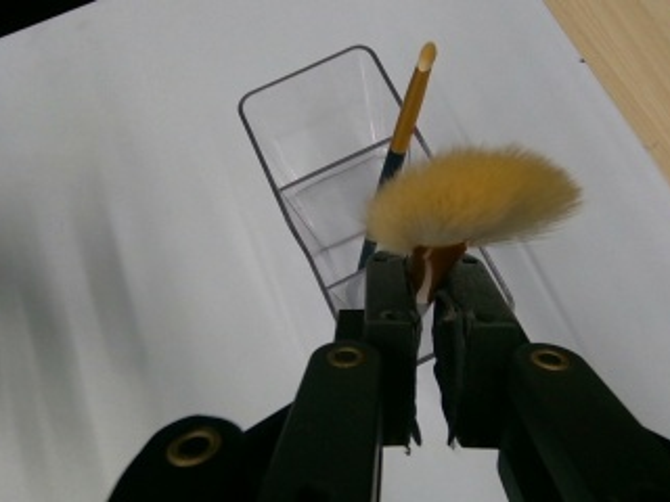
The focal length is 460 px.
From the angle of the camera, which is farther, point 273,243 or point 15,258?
point 15,258

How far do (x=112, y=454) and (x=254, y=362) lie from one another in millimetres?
94

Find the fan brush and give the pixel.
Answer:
[470, 199]

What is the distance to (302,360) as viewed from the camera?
0.260m

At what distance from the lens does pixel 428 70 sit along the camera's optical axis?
0.509 ft

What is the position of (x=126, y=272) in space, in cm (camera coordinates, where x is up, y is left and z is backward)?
(-1.4, 12.7, -29.1)

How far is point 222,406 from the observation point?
261 millimetres

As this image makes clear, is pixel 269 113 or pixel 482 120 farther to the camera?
pixel 482 120

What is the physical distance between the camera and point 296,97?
0.203 metres

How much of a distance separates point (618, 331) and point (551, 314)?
1.47 inches

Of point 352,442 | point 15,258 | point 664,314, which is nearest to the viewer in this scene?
point 352,442

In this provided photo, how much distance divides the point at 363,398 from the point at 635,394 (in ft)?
0.776

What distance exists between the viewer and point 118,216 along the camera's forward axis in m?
0.301

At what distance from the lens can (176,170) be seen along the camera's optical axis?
30.4cm

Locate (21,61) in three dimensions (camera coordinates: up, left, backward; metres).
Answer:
(0.136, 0.223, -0.343)

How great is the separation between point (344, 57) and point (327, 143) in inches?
3.92

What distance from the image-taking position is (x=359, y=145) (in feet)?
0.951

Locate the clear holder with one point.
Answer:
[333,174]

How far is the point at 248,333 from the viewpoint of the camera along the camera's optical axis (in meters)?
0.269

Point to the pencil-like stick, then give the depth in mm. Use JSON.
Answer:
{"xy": [403, 126], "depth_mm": 170}
